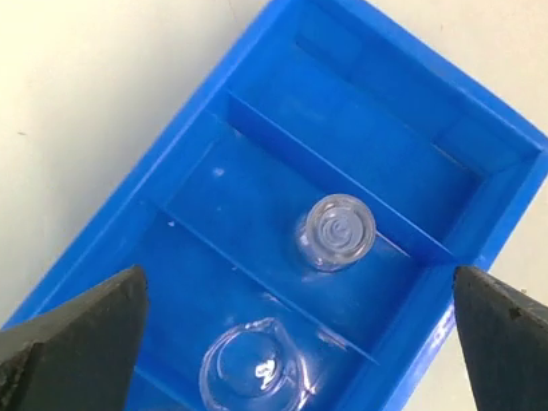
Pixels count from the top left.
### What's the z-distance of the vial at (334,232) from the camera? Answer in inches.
11.4 in

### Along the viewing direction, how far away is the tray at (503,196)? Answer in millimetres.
329 mm

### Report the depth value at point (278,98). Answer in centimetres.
39.4 cm

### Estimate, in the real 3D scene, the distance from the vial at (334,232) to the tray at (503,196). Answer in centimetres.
12.3 cm

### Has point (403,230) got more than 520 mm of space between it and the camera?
no

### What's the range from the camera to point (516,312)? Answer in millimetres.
103 mm

